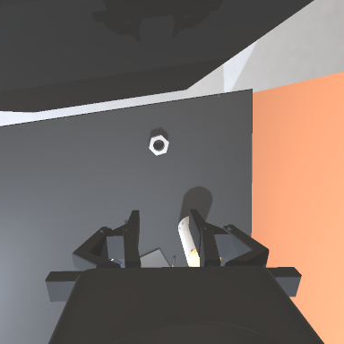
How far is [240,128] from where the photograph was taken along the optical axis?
43.4cm

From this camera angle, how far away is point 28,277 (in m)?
0.468

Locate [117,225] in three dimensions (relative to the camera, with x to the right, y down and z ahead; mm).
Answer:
(-139, 135, 460)

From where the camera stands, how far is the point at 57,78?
0.415 m

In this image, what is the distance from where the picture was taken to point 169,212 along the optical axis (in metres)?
0.469

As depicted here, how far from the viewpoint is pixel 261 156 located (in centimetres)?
85.0

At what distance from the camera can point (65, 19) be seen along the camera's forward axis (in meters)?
0.197

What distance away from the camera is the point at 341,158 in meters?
0.512

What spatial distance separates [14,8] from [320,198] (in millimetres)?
752

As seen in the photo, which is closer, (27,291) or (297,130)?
(27,291)

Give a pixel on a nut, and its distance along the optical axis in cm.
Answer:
(161, 149), 40.6 cm

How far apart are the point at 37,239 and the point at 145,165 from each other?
1.109 ft

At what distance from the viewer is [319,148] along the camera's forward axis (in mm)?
569

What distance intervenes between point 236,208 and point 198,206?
0.098m

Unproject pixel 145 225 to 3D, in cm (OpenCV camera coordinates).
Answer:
(-6.9, 13.5, 47.0)

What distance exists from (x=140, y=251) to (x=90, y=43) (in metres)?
0.463

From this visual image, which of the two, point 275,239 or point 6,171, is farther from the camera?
point 275,239
